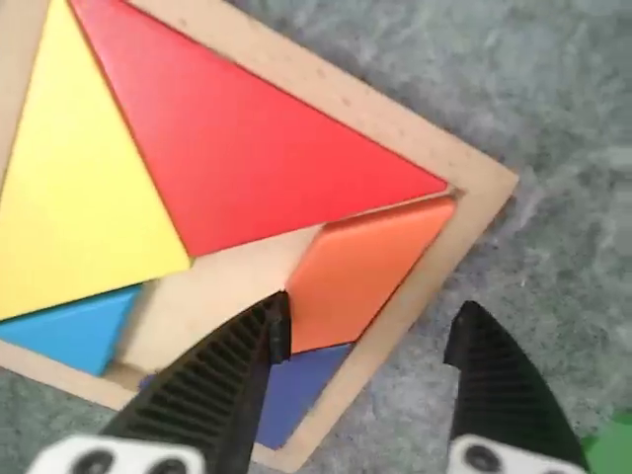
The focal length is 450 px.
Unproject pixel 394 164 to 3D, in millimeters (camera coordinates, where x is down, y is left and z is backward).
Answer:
(-17, -20, -110)

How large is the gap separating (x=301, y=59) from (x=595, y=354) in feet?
0.444

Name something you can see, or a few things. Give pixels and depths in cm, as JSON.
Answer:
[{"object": "red triangle", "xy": [237, 148], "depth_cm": 10.9}, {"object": "orange parallelogram", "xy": [370, 262], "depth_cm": 12.4}, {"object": "yellow triangle", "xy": [79, 197], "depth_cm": 11.5}, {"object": "small blue triangle", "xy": [69, 331], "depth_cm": 13.2}]

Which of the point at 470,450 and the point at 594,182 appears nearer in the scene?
the point at 470,450

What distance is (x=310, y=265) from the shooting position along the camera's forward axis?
125 mm

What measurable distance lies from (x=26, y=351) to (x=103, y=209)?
0.057m

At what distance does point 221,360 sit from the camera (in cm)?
9.7

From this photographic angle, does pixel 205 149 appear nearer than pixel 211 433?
No

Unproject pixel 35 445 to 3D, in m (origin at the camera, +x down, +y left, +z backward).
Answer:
(0.080, 0.104, -0.168)

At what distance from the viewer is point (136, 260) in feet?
0.401

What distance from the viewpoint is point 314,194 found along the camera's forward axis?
114 mm

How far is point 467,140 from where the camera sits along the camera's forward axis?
0.120 metres

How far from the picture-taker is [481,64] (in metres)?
0.113

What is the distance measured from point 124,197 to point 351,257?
61mm

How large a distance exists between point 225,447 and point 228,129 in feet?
0.225

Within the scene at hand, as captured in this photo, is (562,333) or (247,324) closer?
(247,324)

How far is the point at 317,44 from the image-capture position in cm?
11.2

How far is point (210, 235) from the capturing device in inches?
4.69
